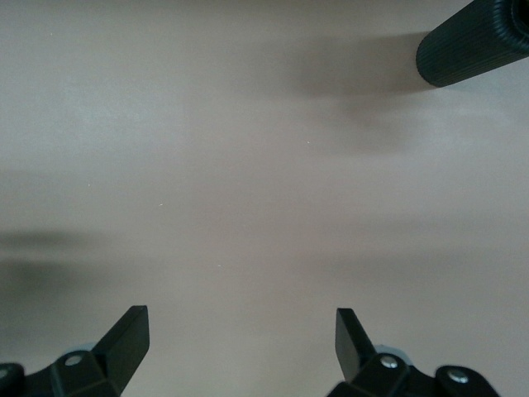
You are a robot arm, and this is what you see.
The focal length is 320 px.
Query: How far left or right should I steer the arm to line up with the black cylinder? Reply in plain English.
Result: For the fingers to line up with the black cylinder, the hand should shift 27.9 cm right.
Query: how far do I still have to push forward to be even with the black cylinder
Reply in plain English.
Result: The axial distance from the jaws to the black cylinder is 24.6 cm.
